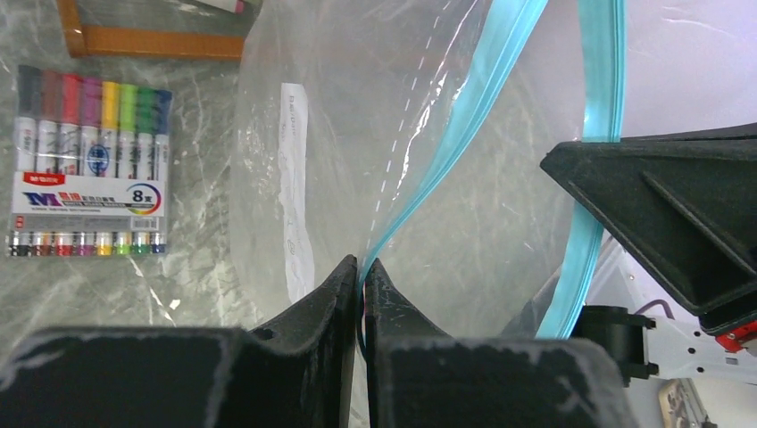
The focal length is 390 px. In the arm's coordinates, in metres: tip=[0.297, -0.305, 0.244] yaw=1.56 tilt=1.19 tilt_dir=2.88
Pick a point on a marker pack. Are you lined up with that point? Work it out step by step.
Marker pack: pixel (90, 135)
Where the gripper would land, going straight down: (230, 284)
Error right in the picture ≈ -0.118 m
Error up in the picture ≈ 0.107 m
Picture right, in the arm's axes = (cos(yaw), sin(yaw)) = (cos(1.56), sin(1.56)) = (0.011, 1.000)
Picture up, in the arm's axes = (-sin(yaw), cos(yaw)) = (-1.000, 0.011)
Move = error right × picture right + error up × picture up = -0.118 × (0.011, 1.000) + 0.107 × (-1.000, 0.011) = (-0.108, -0.117) m
Goal = tip + move = (0.297, -0.305) + (-0.108, -0.117) = (0.189, -0.422) m
Distance to move = √((-0.108)² + (-0.117)²) = 0.159 m
Lined up (within 0.02 m)? 0.159 ≥ 0.02, so no
